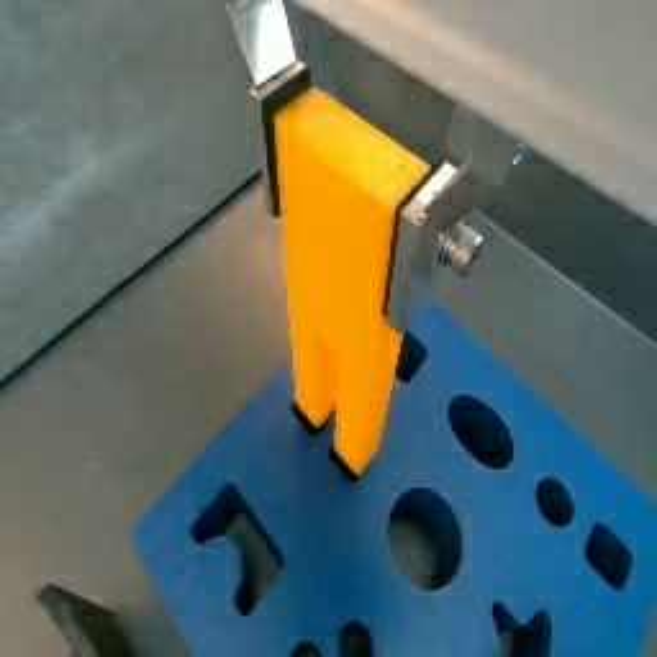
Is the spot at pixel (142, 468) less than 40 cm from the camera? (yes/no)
yes
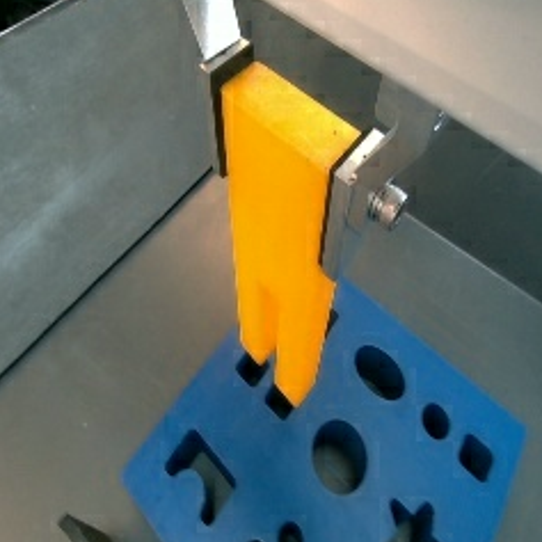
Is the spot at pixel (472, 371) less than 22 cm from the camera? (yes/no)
no
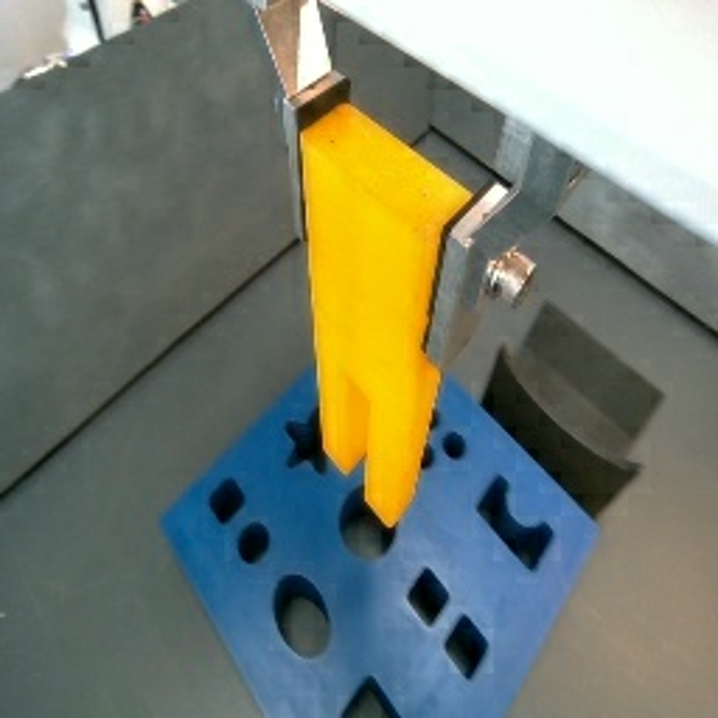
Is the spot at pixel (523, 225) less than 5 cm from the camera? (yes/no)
no
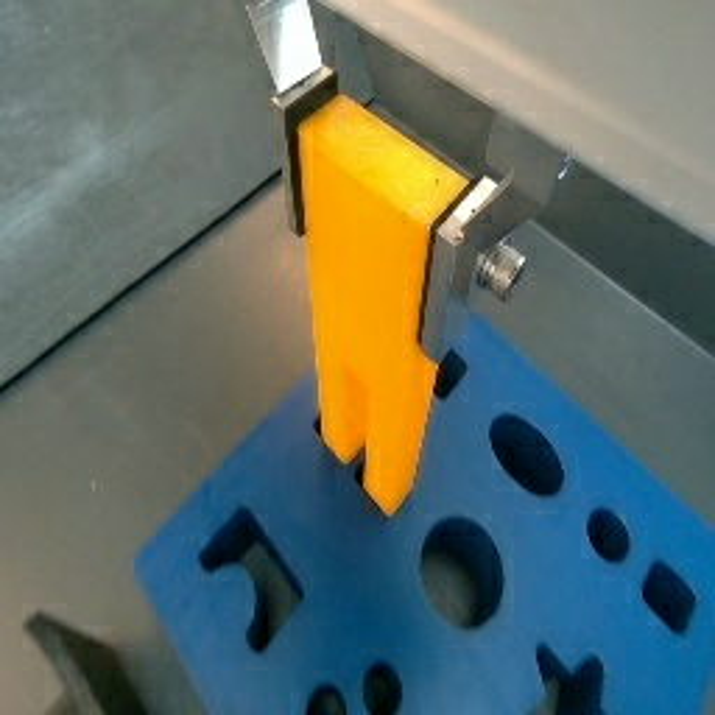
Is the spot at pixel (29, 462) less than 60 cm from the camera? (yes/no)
yes
